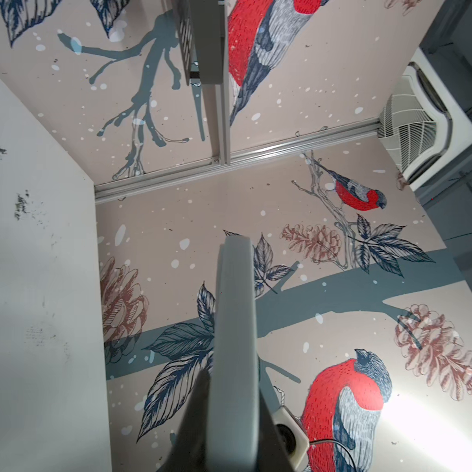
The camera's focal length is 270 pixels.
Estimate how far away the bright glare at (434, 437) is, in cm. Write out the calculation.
Real span ≈ 8.3 cm
Edge pixels: (424, 452), (447, 422)
Span in pixels = sqrt((447 - 424)^2 + (452 - 422)^2) = 38 px
Distance = focal length * real span / span in pixels = 270 * 8.3 / 38 = 59.0 cm
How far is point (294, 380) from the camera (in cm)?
64.5
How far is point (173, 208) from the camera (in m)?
0.833
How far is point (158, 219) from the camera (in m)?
0.823
